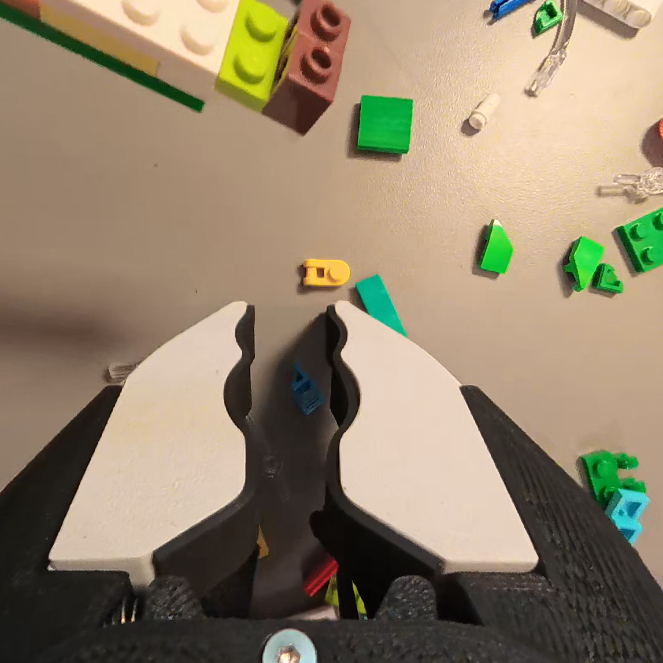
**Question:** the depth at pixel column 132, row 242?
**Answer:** 14.4 cm.

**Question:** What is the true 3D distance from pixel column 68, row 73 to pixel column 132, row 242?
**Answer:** 5.8 cm.

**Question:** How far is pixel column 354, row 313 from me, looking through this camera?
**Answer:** 11.7 cm.

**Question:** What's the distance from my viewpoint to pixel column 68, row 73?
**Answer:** 14.2 cm.

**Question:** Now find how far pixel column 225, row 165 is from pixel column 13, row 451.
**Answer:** 11.4 cm.

